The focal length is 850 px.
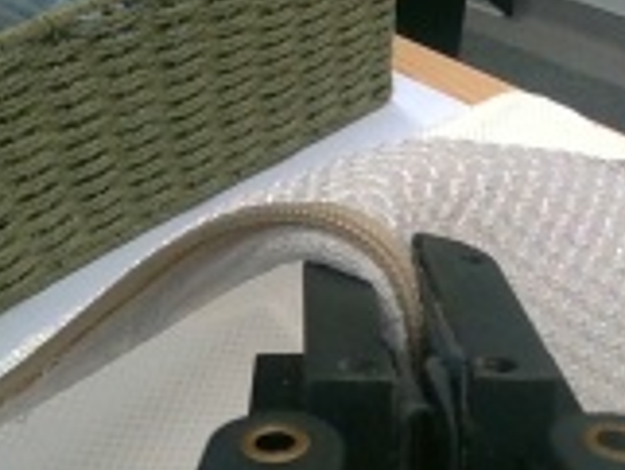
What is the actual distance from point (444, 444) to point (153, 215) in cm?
34.3

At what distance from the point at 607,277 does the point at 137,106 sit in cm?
25.2

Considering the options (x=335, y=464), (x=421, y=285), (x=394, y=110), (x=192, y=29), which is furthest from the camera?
(x=394, y=110)

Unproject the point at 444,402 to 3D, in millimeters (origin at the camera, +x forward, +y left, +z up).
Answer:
(81, -13, -16)

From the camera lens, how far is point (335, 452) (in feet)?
0.224

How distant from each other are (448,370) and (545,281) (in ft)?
0.304

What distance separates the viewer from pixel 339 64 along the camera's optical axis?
17.43 inches

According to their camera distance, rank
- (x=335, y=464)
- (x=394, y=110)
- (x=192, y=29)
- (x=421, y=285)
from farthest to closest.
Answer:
(x=394, y=110) > (x=192, y=29) > (x=421, y=285) > (x=335, y=464)

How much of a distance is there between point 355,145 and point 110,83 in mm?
152

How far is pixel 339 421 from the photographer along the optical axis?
3.01 inches

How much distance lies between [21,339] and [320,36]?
0.661ft

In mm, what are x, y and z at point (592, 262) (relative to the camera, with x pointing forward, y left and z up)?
(170, -57, -6)

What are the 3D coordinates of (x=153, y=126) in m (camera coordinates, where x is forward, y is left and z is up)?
(0.383, 0.071, 0.049)

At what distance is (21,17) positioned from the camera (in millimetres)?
404

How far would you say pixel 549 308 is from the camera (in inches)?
6.58

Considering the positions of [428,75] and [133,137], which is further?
[428,75]

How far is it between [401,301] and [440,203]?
7.3 cm

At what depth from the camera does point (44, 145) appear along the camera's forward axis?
350mm

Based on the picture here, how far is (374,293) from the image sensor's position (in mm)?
97

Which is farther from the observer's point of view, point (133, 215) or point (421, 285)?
point (133, 215)

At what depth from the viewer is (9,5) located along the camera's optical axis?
0.404 m

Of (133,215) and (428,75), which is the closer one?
(133,215)

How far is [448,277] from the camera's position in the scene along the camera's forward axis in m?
0.096
